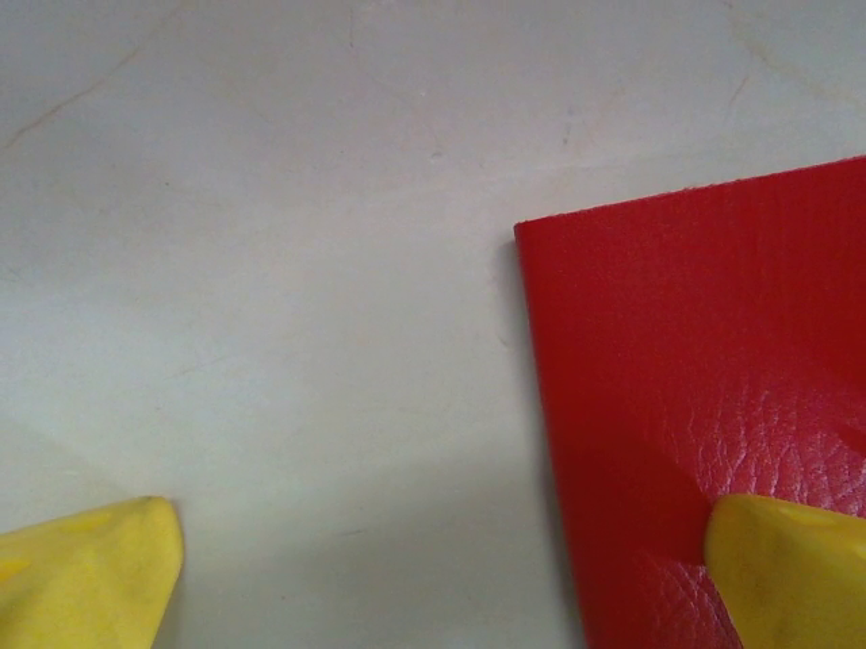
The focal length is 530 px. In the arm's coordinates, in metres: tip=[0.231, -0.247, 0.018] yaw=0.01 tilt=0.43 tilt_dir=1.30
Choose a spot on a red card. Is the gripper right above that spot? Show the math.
Red card: pixel (698, 314)
Spot straight below the gripper: (439, 511)
Gap right in the image ≈ 0.044 m
Gap up in the image ≈ 0.036 m
Image right, in the arm's axes = (cos(yaw), sin(yaw)) = (cos(0.01), sin(0.01)) = (1.000, 0.010)
Image up, in the arm's axes = (-sin(yaw), cos(yaw)) = (-0.010, 1.000)
Move = gap right × image right + gap up × image up = 0.044 × (1.000, 0.010) + 0.036 × (-0.010, 1.000) = (0.044, 0.036) m
New position = tip + move = (0.231, -0.247) + (0.044, 0.036) = (0.275, -0.211) m
Distance to move = √(0.044² + 0.036²) = 0.057 m
Lined up (within 0.02 m)? 0.057 ≥ 0.02, so no
